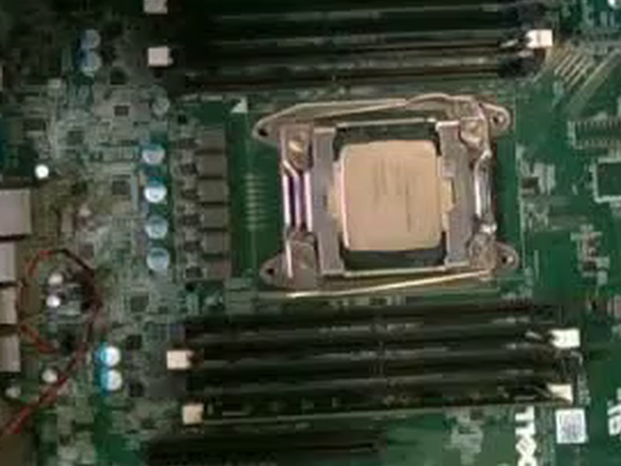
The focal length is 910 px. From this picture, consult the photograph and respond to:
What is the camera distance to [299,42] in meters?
0.358

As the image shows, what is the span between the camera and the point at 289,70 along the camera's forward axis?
1.176 ft

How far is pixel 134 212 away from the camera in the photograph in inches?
13.89

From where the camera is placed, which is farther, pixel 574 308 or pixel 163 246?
pixel 574 308

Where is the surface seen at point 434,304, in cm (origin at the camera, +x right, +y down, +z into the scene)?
(4.7, 2.7, 37.0)

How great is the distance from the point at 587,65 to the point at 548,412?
13.8cm

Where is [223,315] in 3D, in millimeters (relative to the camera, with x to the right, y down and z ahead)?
(-35, 32, 358)

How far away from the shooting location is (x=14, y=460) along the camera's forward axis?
1.047ft

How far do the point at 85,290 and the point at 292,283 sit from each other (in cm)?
8.1

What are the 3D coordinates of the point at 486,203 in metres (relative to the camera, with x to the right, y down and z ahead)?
(0.068, -0.012, 0.369)

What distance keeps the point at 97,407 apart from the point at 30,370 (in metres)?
0.030

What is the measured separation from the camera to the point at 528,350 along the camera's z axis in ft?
1.220

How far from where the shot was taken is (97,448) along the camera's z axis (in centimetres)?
35.5

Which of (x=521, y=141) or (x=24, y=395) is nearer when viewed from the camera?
(x=24, y=395)

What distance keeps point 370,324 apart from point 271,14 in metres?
0.128

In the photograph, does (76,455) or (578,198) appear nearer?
(76,455)

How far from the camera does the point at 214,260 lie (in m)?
0.354

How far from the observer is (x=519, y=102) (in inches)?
14.70

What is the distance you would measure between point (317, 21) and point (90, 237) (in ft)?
0.409

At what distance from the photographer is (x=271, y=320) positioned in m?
0.359

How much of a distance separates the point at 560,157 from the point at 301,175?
0.104 metres
